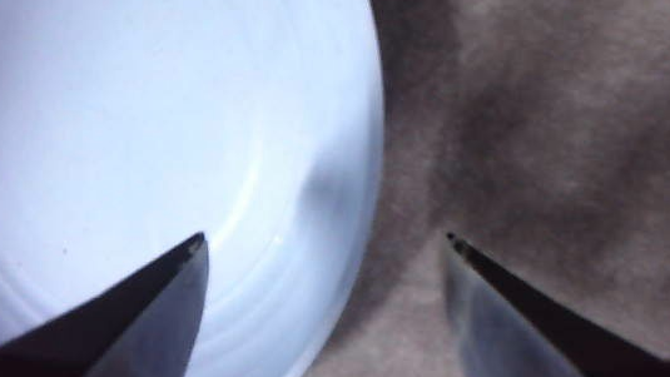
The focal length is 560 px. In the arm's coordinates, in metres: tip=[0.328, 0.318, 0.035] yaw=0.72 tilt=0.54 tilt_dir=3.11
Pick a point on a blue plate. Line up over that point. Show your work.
Blue plate: pixel (112, 90)
Spot straight below the gripper: (332, 247)
Offset right in the image ≈ -0.081 m
Offset up in the image ≈ 0.039 m
Image right, in the arm's axes = (cos(yaw), sin(yaw)) = (cos(0.72), sin(0.72)) = (0.752, 0.659)
Image up, in the arm's axes = (-sin(yaw), cos(yaw)) = (-0.659, 0.752)
Move = offset right × image right + offset up × image up = -0.081 × (0.752, 0.659) + 0.039 × (-0.659, 0.752) = (-0.087, -0.024) m
Goal = tip + move = (0.328, 0.318) + (-0.087, -0.024) = (0.241, 0.294) m
Length of the move = √((-0.087)² + (-0.024)²) = 0.090 m
Lined up before the move (within 0.02 m)? 0.090 ≥ 0.02, so no
